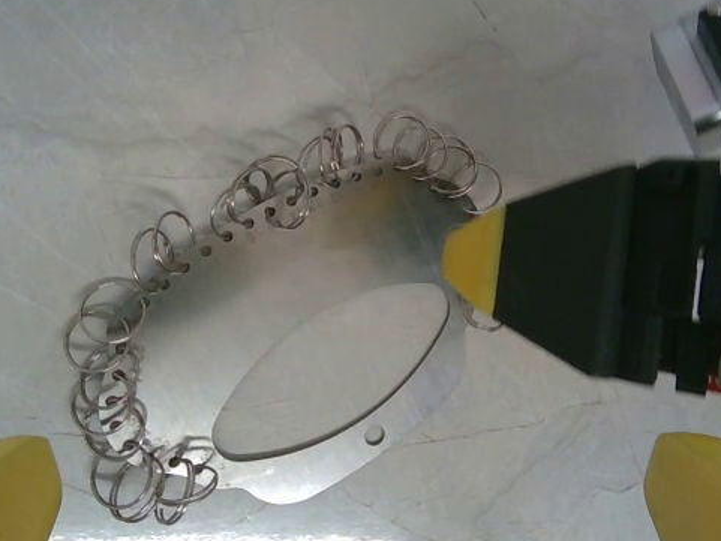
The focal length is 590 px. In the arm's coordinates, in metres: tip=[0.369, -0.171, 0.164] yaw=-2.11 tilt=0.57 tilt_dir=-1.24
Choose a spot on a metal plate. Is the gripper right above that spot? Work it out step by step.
Metal plate: pixel (373, 233)
Where the gripper would land: (204, 326)
Offset right in the image: about 0.070 m
Offset up in the image: about 0.035 m
Image right, in the arm's axes = (cos(yaw), sin(yaw)) = (cos(-2.11), sin(-2.11)) = (-0.513, -0.858)
Image up, in the arm's axes = (-sin(yaw), cos(yaw)) = (0.858, -0.513)
Move = offset right * image right + offset up * image up = 0.070 * (-0.513, -0.858) + 0.035 * (0.858, -0.513) = (-0.006, -0.078) m
New position = tip + move = (0.369, -0.171) + (-0.006, -0.078) = (0.363, -0.249) m
Length of the move = sqrt((-0.006)^2 + (-0.078)^2) = 0.078 m
Lined up (within 0.02 m)? 0.078 >= 0.02, so no
